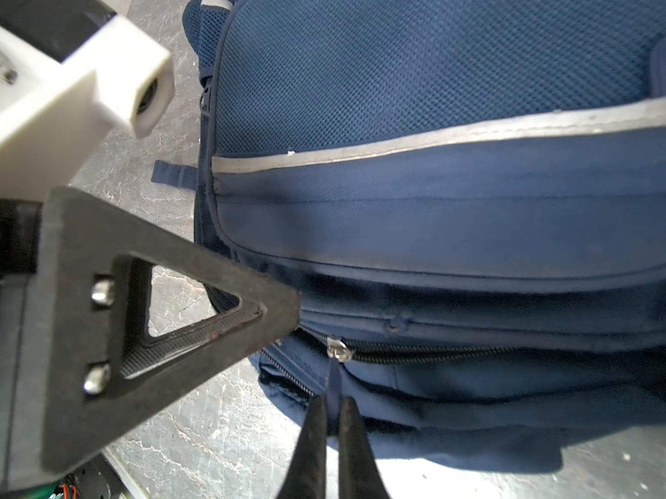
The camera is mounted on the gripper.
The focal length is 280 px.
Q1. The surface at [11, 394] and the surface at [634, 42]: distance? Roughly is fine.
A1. 19 cm

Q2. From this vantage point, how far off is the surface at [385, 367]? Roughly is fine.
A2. 13 cm

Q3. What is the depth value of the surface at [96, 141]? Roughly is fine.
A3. 11 cm

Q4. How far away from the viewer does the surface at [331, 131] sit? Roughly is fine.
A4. 13 cm

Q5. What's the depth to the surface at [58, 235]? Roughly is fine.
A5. 7 cm

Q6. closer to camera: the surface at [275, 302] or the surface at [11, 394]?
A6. the surface at [11, 394]

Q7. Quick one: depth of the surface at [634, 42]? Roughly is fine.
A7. 8 cm

